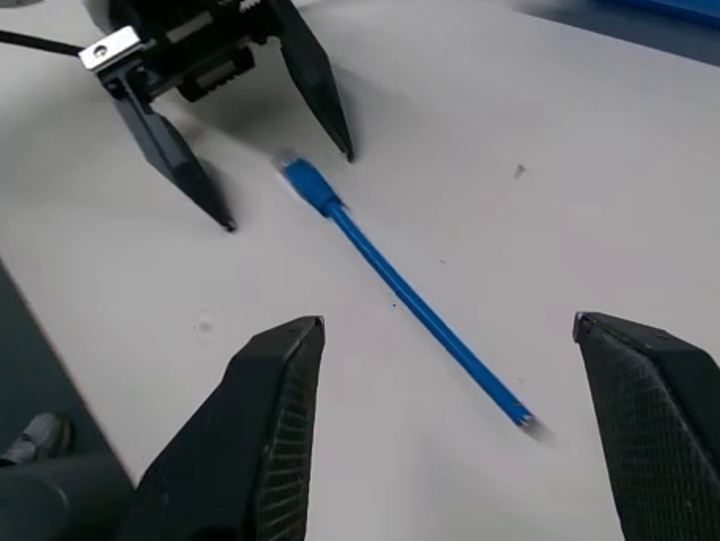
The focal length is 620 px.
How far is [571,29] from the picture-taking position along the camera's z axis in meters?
0.282

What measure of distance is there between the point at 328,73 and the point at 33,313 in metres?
0.161

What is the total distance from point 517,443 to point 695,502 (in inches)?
4.31

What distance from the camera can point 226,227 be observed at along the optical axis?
256 mm

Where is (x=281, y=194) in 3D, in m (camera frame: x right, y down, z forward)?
(-0.033, -0.031, 0.262)

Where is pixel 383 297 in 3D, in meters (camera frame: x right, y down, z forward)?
(0.008, 0.009, 0.218)

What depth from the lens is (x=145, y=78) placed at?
263 mm

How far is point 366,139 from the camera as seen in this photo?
269 mm

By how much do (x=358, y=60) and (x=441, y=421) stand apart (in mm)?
190

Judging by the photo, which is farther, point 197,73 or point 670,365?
point 197,73

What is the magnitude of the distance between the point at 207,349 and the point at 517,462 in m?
0.118

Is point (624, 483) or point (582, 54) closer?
point (624, 483)

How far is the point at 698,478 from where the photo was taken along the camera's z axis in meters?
0.061

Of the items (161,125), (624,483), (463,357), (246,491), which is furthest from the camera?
(161,125)

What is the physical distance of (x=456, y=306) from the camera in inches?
8.18

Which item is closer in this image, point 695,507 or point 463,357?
point 695,507

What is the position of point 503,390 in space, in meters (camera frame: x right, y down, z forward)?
(0.042, 0.035, 0.179)

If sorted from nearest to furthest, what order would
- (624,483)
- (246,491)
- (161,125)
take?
(246,491) < (624,483) < (161,125)

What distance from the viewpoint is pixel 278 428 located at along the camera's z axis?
0.069 m

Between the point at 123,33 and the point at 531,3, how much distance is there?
187 millimetres

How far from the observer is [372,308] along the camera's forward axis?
217 millimetres

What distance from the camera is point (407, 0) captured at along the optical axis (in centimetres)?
32.0
